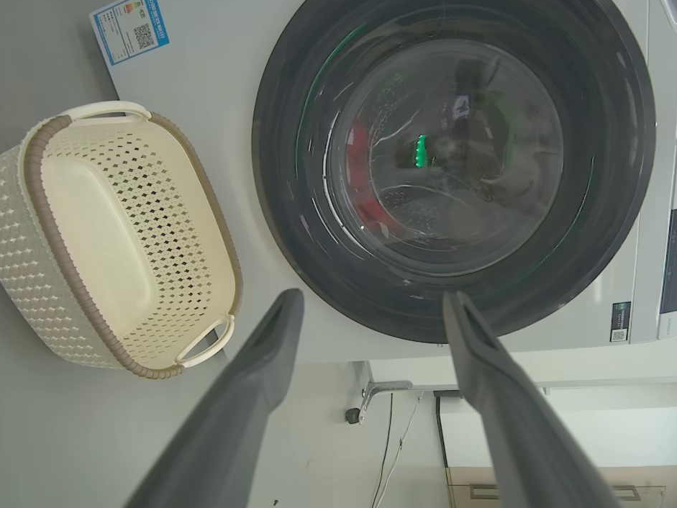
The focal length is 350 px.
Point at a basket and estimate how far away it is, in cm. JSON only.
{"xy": [96, 215], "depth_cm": 43.2}
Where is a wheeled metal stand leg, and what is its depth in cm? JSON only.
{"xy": [355, 415], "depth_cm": 115.3}
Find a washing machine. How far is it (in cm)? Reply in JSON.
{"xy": [476, 142], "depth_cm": 44.8}
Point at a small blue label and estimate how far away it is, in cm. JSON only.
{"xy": [128, 21], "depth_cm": 41.9}
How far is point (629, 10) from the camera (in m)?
0.339
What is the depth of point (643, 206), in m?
0.404
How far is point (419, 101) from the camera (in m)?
0.442
